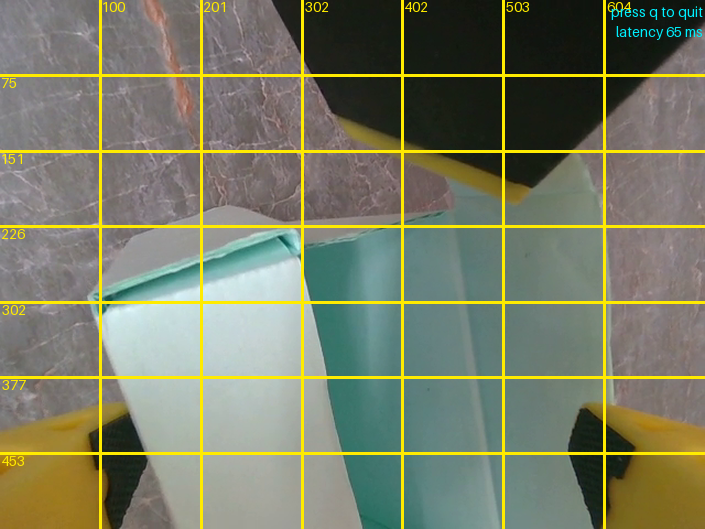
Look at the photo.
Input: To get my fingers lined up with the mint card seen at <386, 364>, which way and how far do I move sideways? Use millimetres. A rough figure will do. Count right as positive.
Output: 10
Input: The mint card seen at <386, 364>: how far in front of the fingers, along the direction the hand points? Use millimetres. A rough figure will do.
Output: 58
